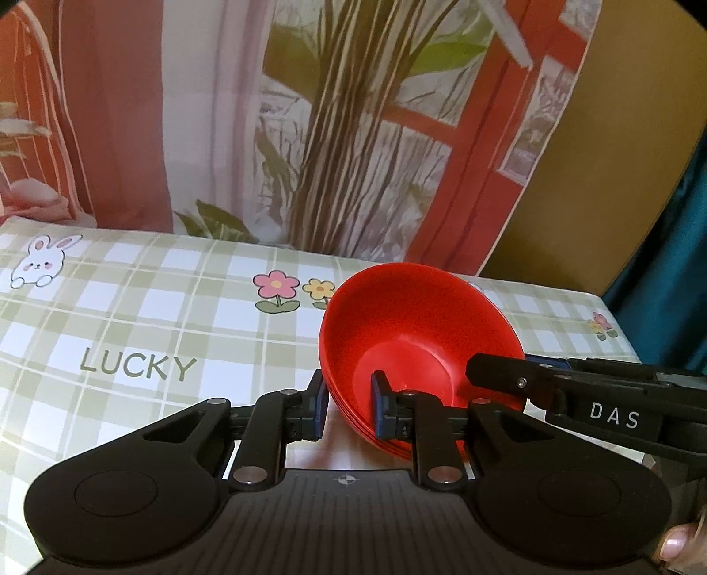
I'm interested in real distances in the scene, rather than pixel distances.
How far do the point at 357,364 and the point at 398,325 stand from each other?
3.9cm

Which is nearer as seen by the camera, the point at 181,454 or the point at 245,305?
the point at 181,454

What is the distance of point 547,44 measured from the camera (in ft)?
0.631

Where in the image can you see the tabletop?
(132,319)

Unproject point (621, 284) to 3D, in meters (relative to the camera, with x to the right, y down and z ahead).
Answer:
(0.485, -0.020, 0.439)

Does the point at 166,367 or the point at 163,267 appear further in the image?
the point at 163,267

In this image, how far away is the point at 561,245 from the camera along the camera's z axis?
380 millimetres

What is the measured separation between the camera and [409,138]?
0.273 metres

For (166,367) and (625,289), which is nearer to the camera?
(166,367)

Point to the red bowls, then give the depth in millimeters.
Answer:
(420, 335), 217 millimeters

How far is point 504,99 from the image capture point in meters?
0.241

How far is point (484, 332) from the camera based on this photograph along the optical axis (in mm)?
201

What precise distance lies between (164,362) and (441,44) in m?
0.316

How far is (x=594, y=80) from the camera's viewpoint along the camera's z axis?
0.211m

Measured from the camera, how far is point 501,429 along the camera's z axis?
0.242ft

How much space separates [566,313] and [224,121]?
0.445 meters

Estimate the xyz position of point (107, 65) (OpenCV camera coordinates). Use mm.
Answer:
(-203, -194, 172)

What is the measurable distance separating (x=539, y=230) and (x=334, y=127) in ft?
0.909

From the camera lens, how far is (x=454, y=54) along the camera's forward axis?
21.1 centimetres
